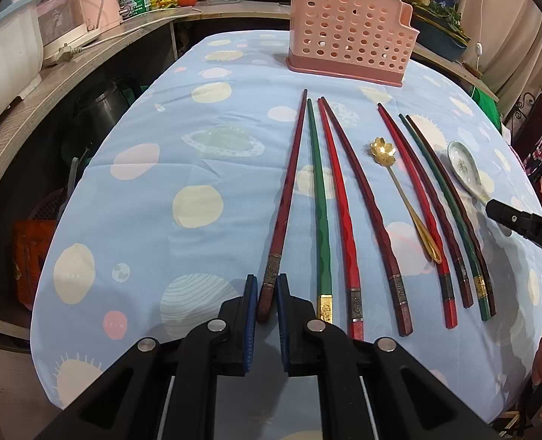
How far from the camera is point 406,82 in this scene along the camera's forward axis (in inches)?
11.72

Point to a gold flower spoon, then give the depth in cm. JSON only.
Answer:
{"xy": [403, 196], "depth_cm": 16.7}

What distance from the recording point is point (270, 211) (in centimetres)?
15.3

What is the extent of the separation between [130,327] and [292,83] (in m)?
0.29

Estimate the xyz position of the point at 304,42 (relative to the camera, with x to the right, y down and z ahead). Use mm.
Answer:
(45, -234, 235)

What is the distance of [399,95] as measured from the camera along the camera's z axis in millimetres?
258

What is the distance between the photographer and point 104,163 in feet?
0.56

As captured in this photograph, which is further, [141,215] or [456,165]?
[456,165]

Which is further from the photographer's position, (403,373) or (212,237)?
(212,237)

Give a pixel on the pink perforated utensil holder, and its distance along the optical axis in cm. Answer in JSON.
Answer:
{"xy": [348, 31], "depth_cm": 21.1}

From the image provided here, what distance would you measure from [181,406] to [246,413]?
7.8 centimetres

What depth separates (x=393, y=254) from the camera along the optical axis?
0.14 meters

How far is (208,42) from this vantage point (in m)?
0.35

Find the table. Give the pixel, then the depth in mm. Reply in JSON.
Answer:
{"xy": [176, 147], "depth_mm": 180}

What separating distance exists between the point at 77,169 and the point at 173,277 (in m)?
0.43

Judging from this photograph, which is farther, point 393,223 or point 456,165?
point 456,165

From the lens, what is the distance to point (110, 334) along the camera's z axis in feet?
0.34

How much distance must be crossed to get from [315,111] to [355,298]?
0.603 feet

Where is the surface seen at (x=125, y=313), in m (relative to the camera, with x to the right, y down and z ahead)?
(-0.088, 0.057, 0.111)

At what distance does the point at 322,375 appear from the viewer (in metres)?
0.05
